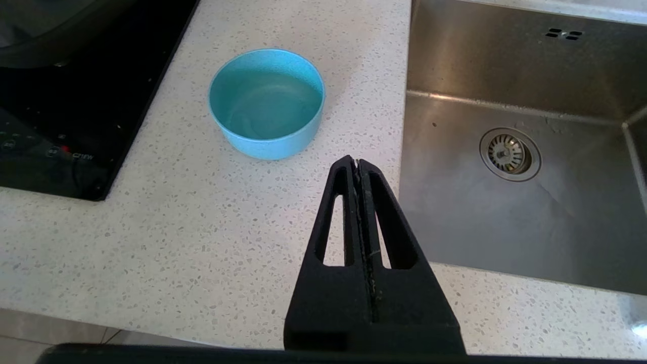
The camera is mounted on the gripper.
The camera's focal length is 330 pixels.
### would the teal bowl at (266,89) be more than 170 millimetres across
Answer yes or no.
no

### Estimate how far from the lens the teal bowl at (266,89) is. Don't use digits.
three hundred eighty-five millimetres

